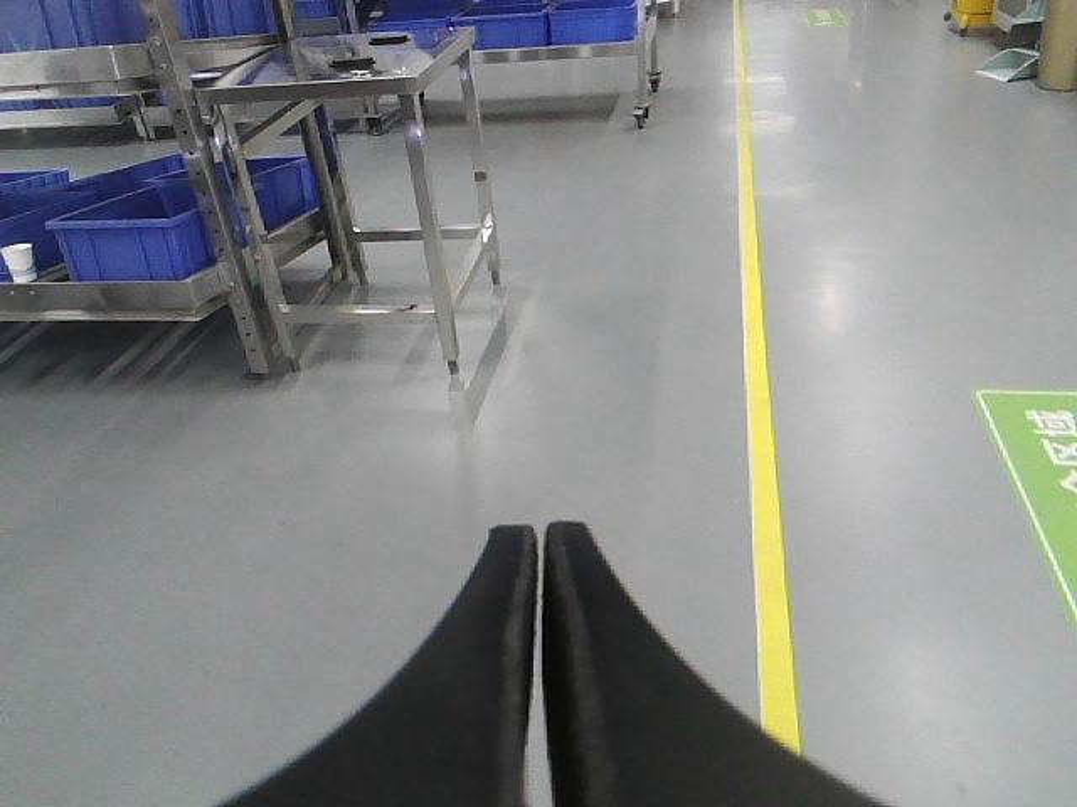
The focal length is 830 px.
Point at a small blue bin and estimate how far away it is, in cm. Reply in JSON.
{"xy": [137, 236], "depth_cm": 200.0}
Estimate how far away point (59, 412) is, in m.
2.257
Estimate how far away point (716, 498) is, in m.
1.702
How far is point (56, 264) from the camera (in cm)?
219.3
